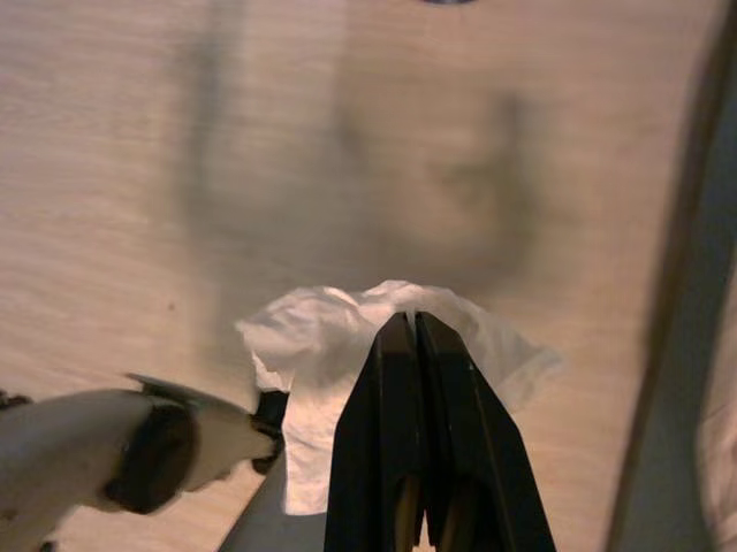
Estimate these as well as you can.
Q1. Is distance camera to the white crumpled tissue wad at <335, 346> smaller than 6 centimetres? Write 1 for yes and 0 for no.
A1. 0

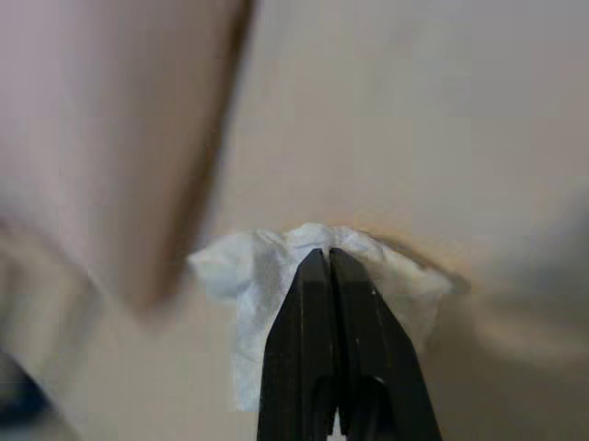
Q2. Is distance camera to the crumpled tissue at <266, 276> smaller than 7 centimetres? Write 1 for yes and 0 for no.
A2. 0

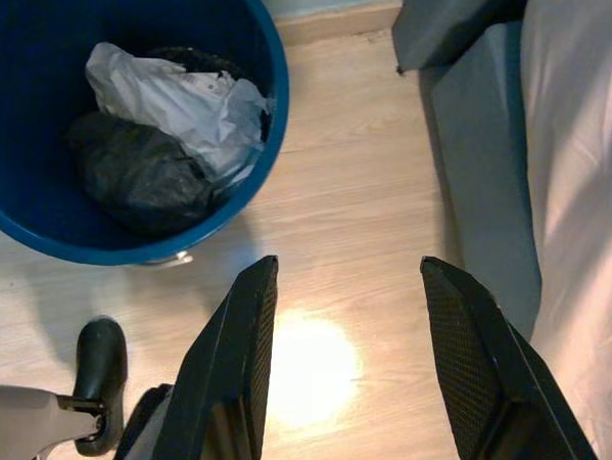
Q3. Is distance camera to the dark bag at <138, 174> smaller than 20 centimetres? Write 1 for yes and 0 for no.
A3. 0

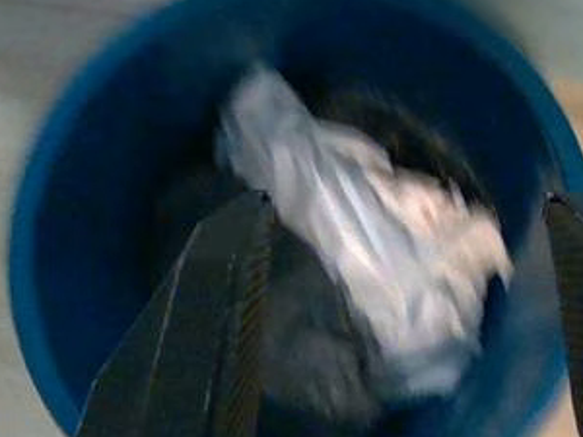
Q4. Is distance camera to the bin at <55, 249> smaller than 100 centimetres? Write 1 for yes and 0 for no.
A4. 1

